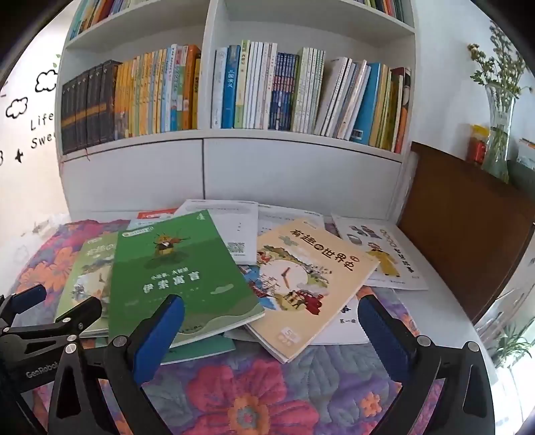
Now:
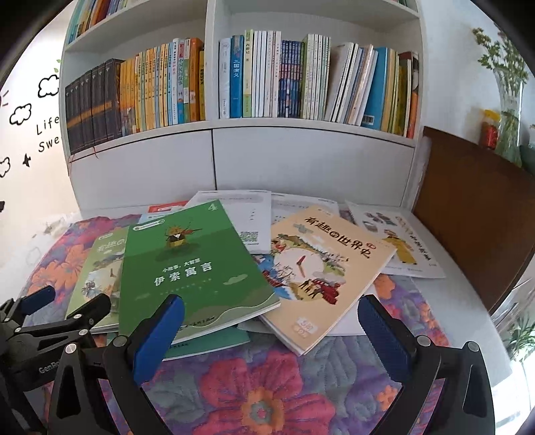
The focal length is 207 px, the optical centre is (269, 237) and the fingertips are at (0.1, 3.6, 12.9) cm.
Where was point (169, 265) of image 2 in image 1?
[157, 273]
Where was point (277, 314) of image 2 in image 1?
[262, 324]
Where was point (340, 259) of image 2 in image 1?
[324, 272]
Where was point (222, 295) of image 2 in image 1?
[209, 304]
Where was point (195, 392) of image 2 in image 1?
[183, 397]
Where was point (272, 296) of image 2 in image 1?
[257, 306]
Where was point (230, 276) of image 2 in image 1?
[217, 286]
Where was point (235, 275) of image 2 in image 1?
[222, 285]
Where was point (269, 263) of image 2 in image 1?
[255, 274]
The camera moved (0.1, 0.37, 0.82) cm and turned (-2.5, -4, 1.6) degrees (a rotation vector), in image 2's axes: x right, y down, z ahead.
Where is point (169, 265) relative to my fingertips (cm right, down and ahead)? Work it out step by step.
Match in image 1: (157, 273)
Lens distortion: too large to triangulate
Estimated depth ≈ 22.6 cm
Right of the camera ≈ -12.1 cm
Down from the camera ≈ 3.5 cm
From the fingertips = (right, down, depth) - fingertips = (-12.1, 3.5, 22.6) - (0.1, 3.6, 12.9) = (-12.2, -0.1, 9.7) cm
Is that point where the fingertips would close? no
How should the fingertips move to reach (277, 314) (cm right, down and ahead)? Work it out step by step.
Match in image 1: (262, 324)
Lens distortion: small
Corrected for the turn = (262, 324) rotated by (2.5, 4, -1.6) degrees = (279, 314)
Shift in x = 279 - 277 = 2 px, too small to triangulate
Estimated depth ≈ 19.7 cm
Right of the camera ≈ 0.8 cm
Down from the camera ≈ 7.8 cm
From the fingertips = (right, down, depth) - fingertips = (0.8, 7.8, 19.7) - (0.1, 3.6, 12.9) = (0.7, 4.2, 6.8) cm
Is that point where the fingertips would close? no
